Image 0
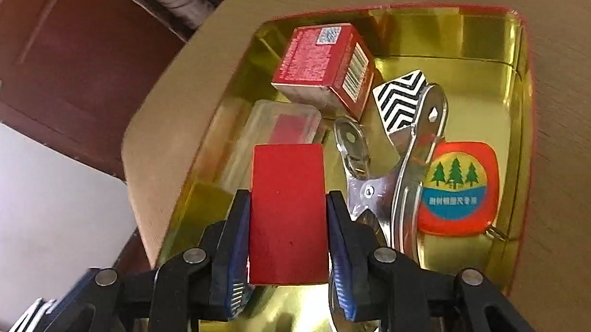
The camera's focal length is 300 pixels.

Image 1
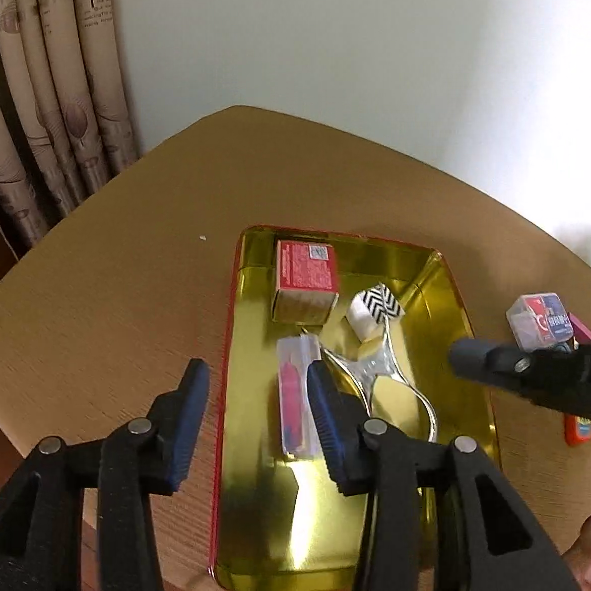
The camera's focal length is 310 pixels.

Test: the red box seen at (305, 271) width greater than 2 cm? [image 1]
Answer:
Yep
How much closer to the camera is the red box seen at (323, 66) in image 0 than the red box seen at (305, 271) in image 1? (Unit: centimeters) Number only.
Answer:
6.6
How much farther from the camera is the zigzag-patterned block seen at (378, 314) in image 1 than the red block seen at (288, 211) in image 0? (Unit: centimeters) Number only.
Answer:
10.8
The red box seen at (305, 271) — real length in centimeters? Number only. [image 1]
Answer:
6.3
